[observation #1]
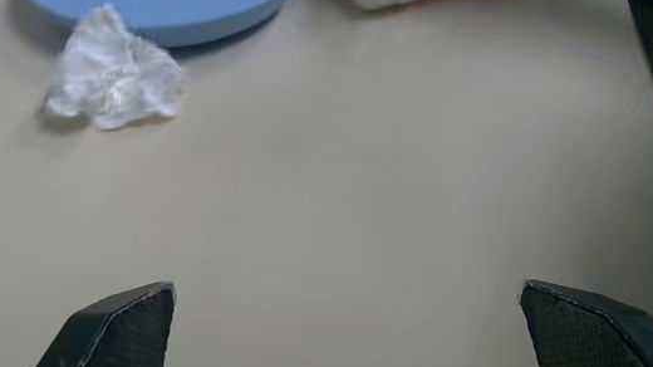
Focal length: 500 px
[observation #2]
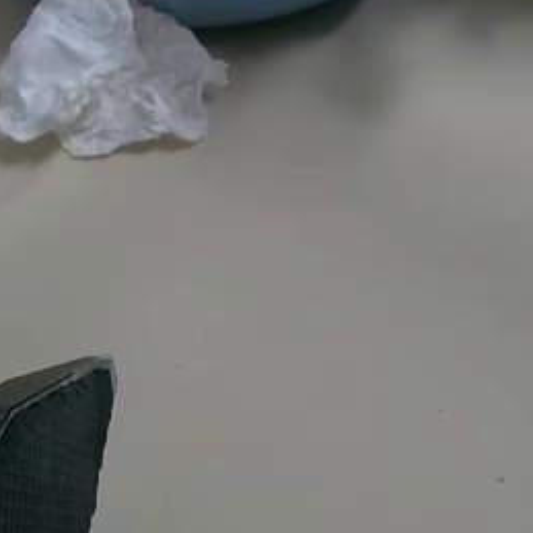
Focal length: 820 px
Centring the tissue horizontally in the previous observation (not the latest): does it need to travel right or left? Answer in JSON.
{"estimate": "right"}

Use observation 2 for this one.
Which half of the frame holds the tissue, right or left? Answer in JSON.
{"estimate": "left"}

